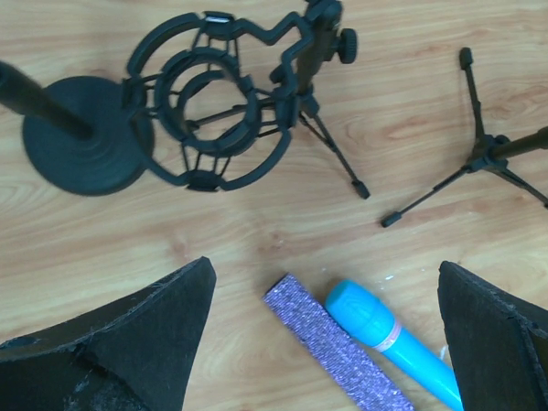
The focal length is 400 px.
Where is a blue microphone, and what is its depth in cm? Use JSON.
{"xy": [361, 315], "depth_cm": 36.6}
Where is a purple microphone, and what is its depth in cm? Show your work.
Pixel: (381, 400)
Edges: (337, 382), (366, 354)
Apparent span = sqrt((366 - 337)^2 + (382 - 354)^2) = 40 px
Actual span: about 3.8 cm
Depth = focal length * actual span / apparent span = 400 * 3.8 / 40 = 38.0 cm
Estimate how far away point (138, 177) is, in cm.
37.5
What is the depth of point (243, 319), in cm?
38.9
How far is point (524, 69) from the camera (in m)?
0.452
